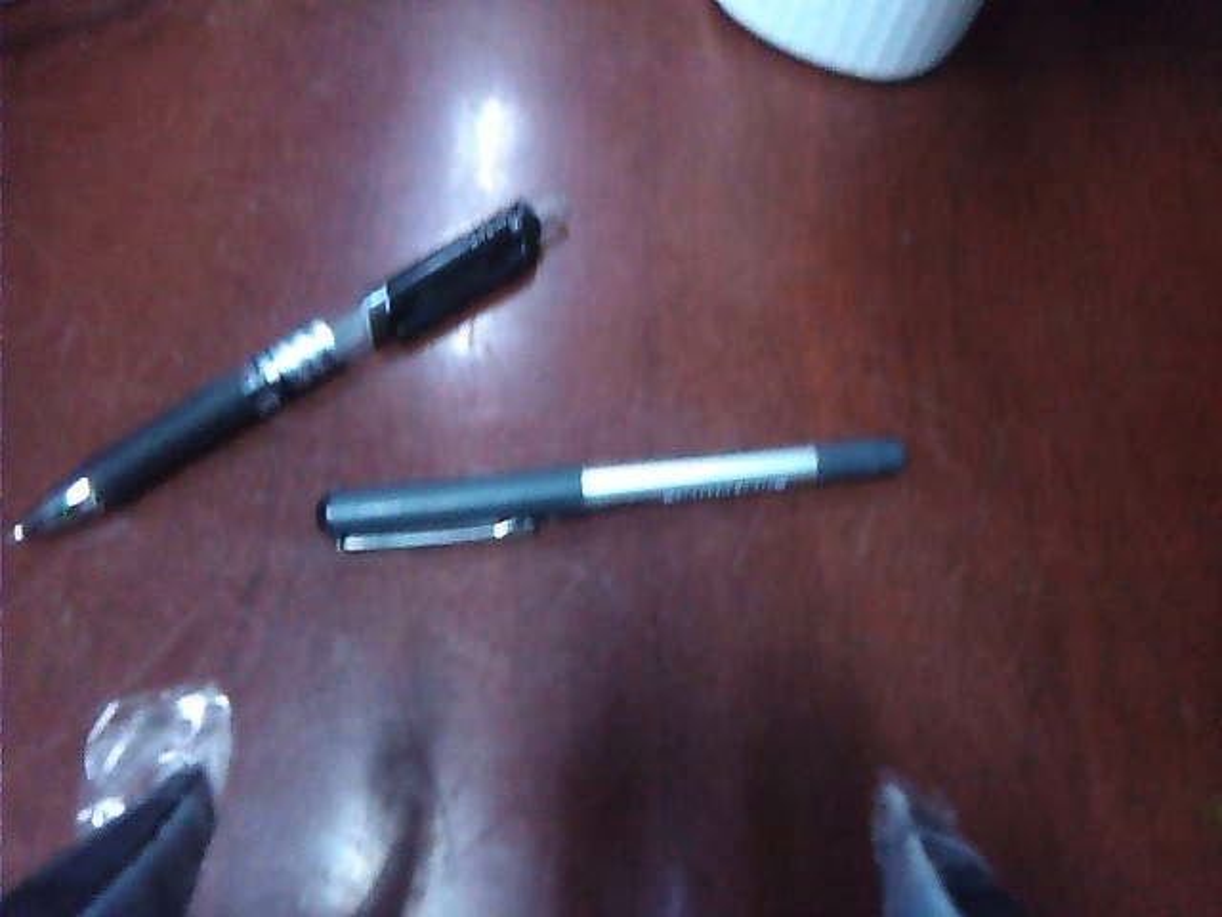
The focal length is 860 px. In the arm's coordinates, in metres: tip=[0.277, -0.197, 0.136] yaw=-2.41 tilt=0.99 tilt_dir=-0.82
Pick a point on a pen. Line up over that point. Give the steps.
Pen: pixel (489, 507)
Where the gripper would land: (589, 859)
Offset right in the picture ~ -0.025 m
Offset up in the picture ~ 0.069 m
Picture right, in the arm's axes = (cos(yaw), sin(yaw)) = (cos(-2.41), sin(-2.41)) = (-0.744, -0.668)
Picture up, in the arm's axes = (-sin(yaw), cos(yaw)) = (0.668, -0.744)
Move = offset right * picture right + offset up * picture up = -0.025 * (-0.744, -0.668) + 0.069 * (0.668, -0.744) = (0.065, -0.035) m
Target = tip + move = (0.277, -0.197) + (0.065, -0.035) = (0.342, -0.232) m
Length of the move = sqrt(0.065**2 + (-0.035)**2) = 0.074 m
Already lined up (within 0.02 m)? 0.074 >= 0.02, so no
